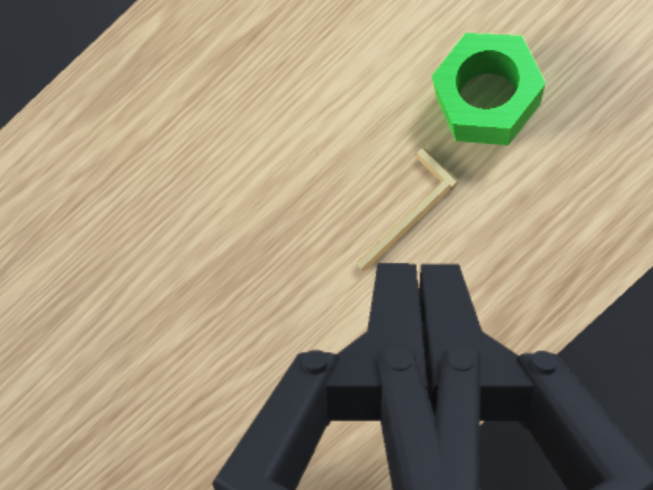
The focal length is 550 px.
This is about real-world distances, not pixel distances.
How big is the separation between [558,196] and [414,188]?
59mm

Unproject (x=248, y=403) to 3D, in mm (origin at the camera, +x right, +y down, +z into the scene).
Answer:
(-32, 67, 238)

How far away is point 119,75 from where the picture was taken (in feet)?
0.931

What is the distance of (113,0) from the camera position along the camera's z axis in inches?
11.54

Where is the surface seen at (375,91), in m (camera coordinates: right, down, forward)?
(0.022, -0.068, 0.244)

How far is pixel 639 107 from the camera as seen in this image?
0.211 meters

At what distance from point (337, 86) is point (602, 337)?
155mm

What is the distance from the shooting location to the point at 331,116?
249 mm

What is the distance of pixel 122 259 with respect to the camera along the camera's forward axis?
267 millimetres

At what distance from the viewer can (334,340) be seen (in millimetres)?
232

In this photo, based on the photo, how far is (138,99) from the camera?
10.96 inches

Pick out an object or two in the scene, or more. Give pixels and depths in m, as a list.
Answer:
- hex key (415, 212): 0.226 m
- nut (481, 61): 0.221 m

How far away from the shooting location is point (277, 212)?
248 millimetres
